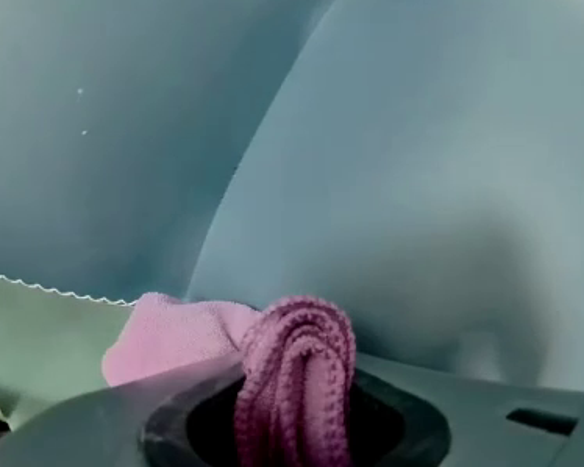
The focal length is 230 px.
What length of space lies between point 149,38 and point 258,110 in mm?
95

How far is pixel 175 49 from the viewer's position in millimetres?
124

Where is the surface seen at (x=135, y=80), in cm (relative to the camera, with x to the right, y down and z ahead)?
(-9.8, -9.7, 11.6)

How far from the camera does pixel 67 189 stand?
110 millimetres

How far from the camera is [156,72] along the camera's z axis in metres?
0.123

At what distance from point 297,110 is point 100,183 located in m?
0.146

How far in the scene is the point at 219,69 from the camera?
14.7 cm

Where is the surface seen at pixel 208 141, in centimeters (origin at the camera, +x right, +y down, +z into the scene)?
(-6.1, -6.7, 16.0)

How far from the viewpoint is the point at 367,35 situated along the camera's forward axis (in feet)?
0.504

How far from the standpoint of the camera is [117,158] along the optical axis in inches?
4.94

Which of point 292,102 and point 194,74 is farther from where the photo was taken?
point 292,102

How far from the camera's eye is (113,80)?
10.8cm

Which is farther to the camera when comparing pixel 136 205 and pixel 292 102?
pixel 292 102

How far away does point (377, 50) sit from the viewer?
14.6 cm

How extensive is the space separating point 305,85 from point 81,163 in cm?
16.8
